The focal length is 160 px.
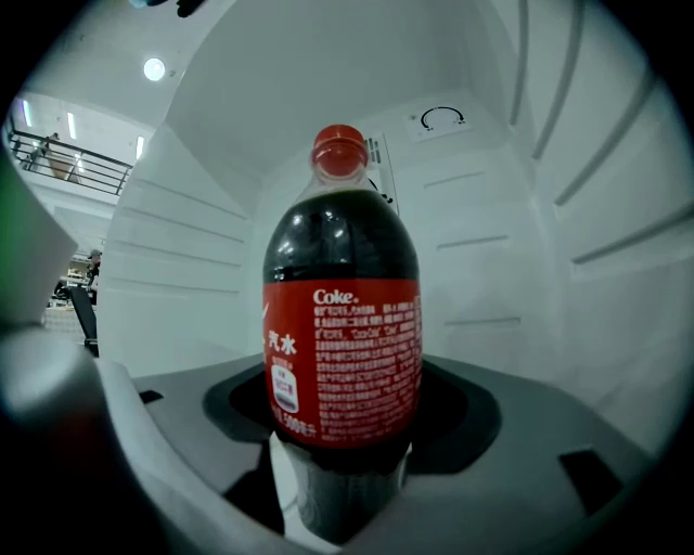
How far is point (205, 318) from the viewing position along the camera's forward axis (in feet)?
0.587

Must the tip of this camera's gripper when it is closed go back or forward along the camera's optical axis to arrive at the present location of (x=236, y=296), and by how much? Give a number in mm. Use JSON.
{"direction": "forward", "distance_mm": 116}

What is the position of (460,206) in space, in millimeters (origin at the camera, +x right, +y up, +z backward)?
(94, 55, -116)

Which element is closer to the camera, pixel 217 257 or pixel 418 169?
pixel 418 169

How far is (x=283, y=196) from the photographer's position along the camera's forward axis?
0.225 m

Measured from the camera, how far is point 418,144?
13.6cm

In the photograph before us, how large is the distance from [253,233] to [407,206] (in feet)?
0.802

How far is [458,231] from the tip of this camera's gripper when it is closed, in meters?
0.130

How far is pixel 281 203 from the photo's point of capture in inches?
8.89

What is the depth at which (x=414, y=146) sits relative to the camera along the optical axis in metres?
0.137

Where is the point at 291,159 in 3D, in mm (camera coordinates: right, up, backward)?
(-94, 186, -233)

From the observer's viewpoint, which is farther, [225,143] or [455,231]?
[225,143]

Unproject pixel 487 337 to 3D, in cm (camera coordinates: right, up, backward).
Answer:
(10.8, -5.1, -9.9)

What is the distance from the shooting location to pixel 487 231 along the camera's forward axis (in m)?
0.105

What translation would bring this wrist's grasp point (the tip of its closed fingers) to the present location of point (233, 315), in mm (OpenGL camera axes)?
(-166, -14, -107)

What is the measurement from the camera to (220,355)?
18.7cm

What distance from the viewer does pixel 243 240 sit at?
0.239 meters

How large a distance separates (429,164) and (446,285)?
114 mm

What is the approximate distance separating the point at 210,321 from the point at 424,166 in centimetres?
31.9

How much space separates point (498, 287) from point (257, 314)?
0.281m

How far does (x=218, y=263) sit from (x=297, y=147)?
0.218 m

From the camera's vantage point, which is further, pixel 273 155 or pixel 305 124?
pixel 273 155

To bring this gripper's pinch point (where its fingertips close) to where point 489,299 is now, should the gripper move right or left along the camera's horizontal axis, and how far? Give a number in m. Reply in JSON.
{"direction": "right", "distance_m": 0.115}

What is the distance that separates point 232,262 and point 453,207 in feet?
0.950

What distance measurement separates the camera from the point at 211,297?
19.1 cm
